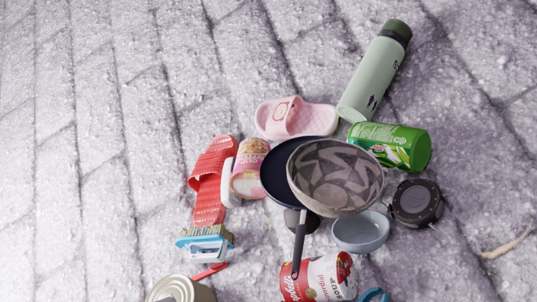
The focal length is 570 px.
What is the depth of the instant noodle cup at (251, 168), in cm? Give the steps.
Edges: (252, 137), (247, 199)
Real size parallel to the image plane ≈ 13.4 cm
Apparent size = √((252 − 247)² + (199 − 137)²) = 62 px
Distance = focal length × real size / apparent size = 570 × 13.4 / 62 = 123.2 cm
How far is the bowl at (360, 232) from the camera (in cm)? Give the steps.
Edges: (331, 232), (389, 232)
Real size parallel to the image plane ≈ 10.6 cm
Apparent size = 389 − 331 = 58 px
Distance = focal length × real size / apparent size = 570 × 10.6 / 58 = 104.2 cm
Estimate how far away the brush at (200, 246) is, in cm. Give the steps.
Edges: (174, 244), (233, 238)
Real size parallel to the image plane ≈ 12.5 cm
Apparent size = √((233 − 174)² + (244 − 238)²) = 59 px
Distance = focal length × real size / apparent size = 570 × 12.5 / 59 = 120.8 cm
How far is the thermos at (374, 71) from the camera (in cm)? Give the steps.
Edges: (402, 21), (348, 122)
Real size parallel to the image plane ≈ 24.0 cm
Apparent size = √((402 − 348)² + (122 − 21)²) = 115 px
Distance = focal length × real size / apparent size = 570 × 24.0 / 115 = 119.0 cm
